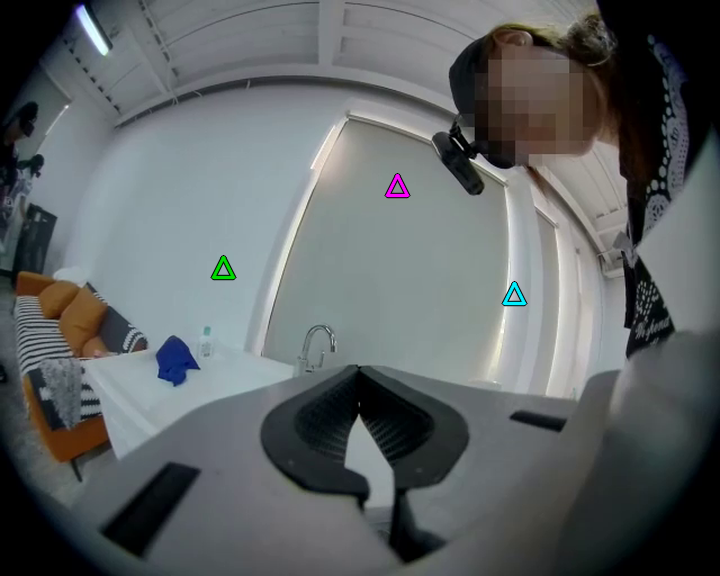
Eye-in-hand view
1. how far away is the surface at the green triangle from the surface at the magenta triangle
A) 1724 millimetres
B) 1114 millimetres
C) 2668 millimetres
B)
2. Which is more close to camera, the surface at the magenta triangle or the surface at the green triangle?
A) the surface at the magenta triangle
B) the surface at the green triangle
B)
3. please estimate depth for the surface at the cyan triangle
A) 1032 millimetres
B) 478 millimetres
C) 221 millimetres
A)
